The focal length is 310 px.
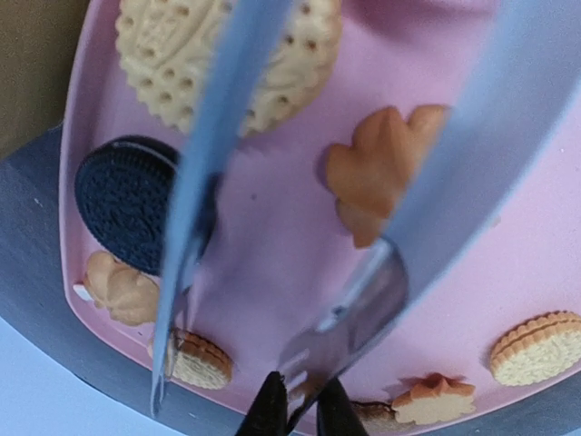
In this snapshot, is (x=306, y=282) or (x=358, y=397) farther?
(x=358, y=397)

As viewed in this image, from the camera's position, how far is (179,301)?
0.113 meters

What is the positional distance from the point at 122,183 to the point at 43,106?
0.115ft

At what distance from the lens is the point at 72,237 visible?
9.9cm

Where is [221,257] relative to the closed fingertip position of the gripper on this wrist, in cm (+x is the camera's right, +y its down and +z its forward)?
(-2.7, -4.3, 0.6)

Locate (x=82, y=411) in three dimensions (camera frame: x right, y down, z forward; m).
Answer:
(-0.328, 0.277, 0.325)

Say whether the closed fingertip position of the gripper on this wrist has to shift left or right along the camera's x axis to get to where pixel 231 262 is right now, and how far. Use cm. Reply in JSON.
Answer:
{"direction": "left", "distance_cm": 2.4}

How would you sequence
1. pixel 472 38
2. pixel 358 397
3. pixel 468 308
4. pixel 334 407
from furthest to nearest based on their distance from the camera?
1. pixel 358 397
2. pixel 468 308
3. pixel 334 407
4. pixel 472 38

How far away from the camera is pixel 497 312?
3.66 inches

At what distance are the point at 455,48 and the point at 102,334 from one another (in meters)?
0.205

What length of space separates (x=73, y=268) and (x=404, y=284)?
0.138m

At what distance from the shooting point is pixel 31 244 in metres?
0.134

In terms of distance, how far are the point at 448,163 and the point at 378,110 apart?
0.064 feet

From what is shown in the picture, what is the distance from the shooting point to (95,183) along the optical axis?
0.246 ft

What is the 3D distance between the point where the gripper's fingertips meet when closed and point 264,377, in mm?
69

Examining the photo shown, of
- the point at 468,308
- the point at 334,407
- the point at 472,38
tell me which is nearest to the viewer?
the point at 472,38

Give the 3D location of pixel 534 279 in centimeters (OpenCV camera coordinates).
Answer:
(7.9, 1.7, 8.1)

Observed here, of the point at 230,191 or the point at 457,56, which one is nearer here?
the point at 457,56

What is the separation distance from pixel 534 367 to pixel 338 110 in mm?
132

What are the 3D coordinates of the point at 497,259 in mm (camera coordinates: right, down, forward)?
(60, 10, 79)

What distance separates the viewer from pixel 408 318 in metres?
0.102

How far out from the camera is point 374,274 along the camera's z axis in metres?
0.088

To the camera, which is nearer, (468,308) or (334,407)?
(334,407)

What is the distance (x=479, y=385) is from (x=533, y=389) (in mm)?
30

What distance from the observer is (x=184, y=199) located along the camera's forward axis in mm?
76

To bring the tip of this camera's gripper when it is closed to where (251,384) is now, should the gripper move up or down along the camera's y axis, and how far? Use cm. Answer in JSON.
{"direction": "down", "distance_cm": 3.9}

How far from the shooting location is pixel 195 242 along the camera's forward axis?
89mm
